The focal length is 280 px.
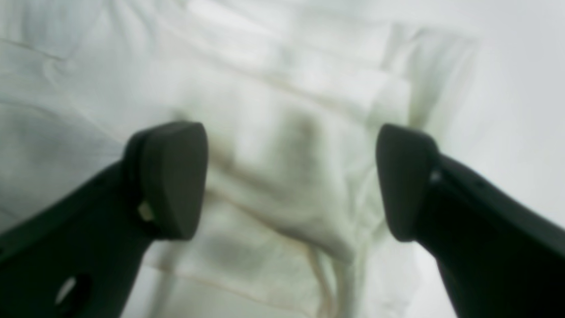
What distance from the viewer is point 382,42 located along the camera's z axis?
165mm

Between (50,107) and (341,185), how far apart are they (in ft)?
0.63

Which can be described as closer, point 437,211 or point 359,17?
point 437,211

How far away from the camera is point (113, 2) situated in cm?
17.6

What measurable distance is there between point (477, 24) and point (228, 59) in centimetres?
14.9

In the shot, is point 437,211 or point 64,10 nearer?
point 437,211

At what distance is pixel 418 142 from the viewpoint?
0.254 ft

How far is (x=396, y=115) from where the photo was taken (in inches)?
6.52

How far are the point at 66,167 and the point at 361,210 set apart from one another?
7.46 inches

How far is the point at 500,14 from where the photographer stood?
15.5 cm

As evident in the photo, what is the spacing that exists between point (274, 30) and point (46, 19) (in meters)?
0.15

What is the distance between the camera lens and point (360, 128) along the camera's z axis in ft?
0.54

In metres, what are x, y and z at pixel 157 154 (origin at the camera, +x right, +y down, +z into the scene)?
(-0.033, -0.001, 0.075)

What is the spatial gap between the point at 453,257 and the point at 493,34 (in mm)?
155

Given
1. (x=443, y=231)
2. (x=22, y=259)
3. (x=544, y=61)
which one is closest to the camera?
(x=22, y=259)

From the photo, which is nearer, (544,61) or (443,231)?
(443,231)

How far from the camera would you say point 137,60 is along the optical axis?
0.18 m

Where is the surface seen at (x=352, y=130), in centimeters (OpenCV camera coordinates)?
(4.2, -1.7, 16.6)

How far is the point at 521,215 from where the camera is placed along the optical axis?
0.181 feet

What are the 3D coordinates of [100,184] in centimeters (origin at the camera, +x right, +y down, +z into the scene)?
(-4.6, 0.7, 7.1)

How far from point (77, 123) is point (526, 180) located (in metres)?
0.28

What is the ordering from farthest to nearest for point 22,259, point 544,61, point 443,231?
point 544,61, point 443,231, point 22,259

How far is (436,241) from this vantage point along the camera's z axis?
0.237 feet
